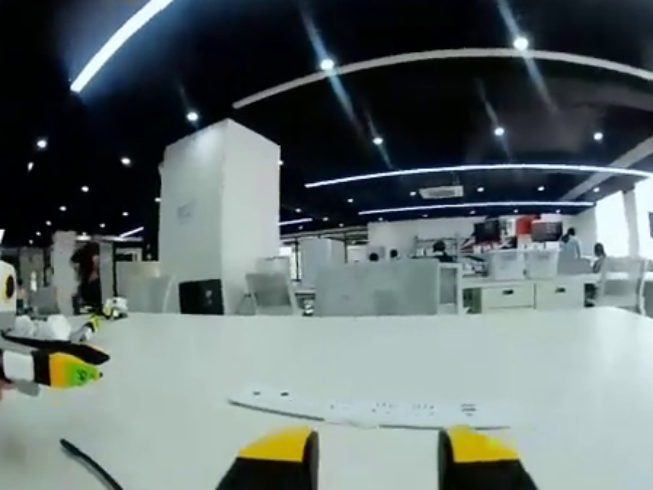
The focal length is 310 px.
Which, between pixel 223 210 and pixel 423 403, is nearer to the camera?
pixel 423 403

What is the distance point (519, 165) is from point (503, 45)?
2.707 metres

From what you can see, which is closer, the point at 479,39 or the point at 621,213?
the point at 479,39

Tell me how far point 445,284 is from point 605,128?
3689 mm

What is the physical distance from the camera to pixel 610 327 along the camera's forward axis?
0.401 m

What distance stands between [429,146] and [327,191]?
194.9cm

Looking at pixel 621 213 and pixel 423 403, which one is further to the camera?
pixel 621 213

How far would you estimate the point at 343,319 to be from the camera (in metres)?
0.863

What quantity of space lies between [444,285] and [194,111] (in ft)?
9.627

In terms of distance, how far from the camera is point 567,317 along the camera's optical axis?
1.824 feet

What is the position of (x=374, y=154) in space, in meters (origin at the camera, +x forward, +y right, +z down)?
(4.720, 0.724, -1.450)

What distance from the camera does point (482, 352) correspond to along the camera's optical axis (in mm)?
415

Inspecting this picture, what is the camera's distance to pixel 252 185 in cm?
329.8

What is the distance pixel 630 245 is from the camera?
3.676 m

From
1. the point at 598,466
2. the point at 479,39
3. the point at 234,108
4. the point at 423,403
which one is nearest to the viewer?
the point at 598,466

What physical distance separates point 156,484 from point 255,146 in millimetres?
3526

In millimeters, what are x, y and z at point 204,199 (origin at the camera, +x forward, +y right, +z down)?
(2932, -1244, -478)

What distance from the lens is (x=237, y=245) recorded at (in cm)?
301.6

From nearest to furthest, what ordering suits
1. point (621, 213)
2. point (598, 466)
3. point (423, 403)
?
point (598, 466) → point (423, 403) → point (621, 213)

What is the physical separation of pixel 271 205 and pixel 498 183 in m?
4.039

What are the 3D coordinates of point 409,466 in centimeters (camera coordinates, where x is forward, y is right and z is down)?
(16.9, 5.3, 15.4)

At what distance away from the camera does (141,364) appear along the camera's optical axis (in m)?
0.453

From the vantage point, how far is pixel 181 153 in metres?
3.148
